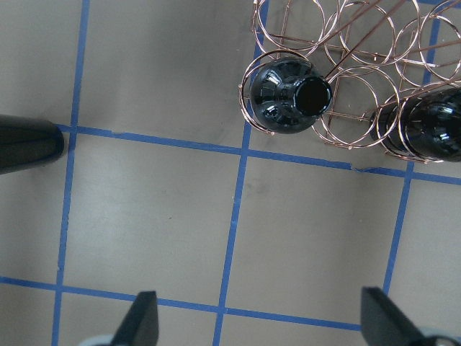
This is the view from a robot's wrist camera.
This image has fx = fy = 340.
(1) Approach-axis distance from fingertips to the bottle at [31, 142], please.
[a] 25cm [b] 54cm
Solution: a
(2) Aligning with the bottle at [31, 142]. Lateral correction? Vertical correction?
[a] right: 25cm, then down: 7cm [b] left: 25cm, then up: 7cm [c] left: 25cm, then down: 7cm [d] right: 25cm, then up: 7cm
Solution: b
